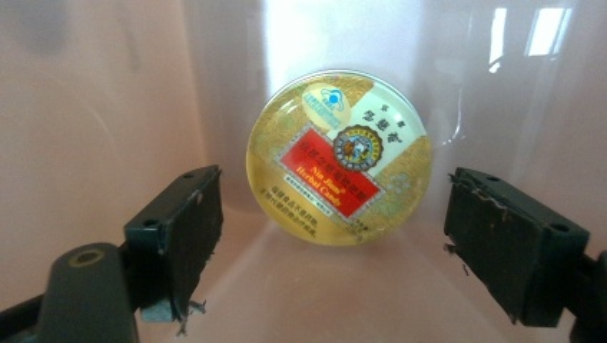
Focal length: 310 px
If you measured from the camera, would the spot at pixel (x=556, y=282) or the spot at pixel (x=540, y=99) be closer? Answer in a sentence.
Between the spot at pixel (x=556, y=282) and the spot at pixel (x=540, y=99), the one that comes first in depth is the spot at pixel (x=556, y=282).
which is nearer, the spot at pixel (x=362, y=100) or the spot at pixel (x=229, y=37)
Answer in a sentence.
Comparing the spot at pixel (x=362, y=100) with the spot at pixel (x=229, y=37), the nearer to the camera is the spot at pixel (x=362, y=100).
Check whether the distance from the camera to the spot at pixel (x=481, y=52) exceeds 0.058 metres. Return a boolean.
true
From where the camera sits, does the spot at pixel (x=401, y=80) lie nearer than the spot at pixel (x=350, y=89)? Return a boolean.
false
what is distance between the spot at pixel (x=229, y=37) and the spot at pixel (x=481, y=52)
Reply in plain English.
Straight-line distance, the spot at pixel (x=229, y=37) to the spot at pixel (x=481, y=52): 0.099 metres.
